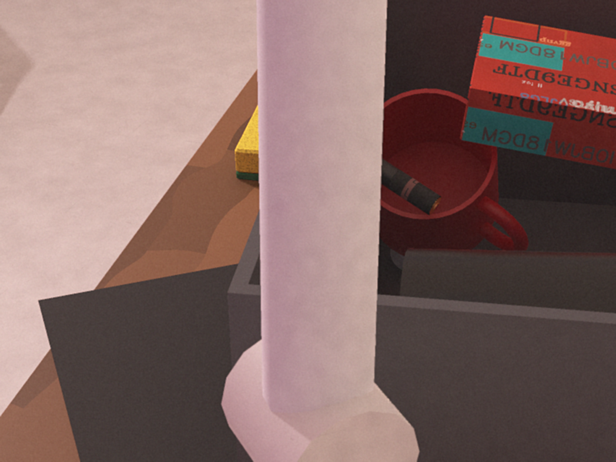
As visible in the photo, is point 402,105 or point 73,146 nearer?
point 402,105

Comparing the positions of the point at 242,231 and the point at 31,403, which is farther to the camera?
the point at 242,231

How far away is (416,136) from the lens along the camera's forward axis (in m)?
1.020

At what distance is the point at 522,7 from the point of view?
102.7cm

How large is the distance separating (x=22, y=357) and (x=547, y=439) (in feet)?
5.333

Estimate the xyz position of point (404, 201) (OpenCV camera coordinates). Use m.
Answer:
(0.067, -0.021, 1.018)

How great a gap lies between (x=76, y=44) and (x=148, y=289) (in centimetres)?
228.8

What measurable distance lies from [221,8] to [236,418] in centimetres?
280.7

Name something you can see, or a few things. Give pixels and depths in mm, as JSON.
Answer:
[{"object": "mug", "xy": [446, 172], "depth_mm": 1021}]

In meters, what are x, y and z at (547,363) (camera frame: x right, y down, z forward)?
(0.115, 0.064, 0.703)

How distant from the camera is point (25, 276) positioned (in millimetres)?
2443

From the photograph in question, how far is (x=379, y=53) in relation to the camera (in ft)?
1.766

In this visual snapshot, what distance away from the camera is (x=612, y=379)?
0.702 m

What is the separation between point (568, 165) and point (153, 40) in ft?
7.376

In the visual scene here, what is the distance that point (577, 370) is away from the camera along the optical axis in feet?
2.306

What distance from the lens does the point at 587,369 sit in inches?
27.62

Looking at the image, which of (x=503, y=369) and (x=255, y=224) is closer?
(x=503, y=369)

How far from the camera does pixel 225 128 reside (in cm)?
122.4
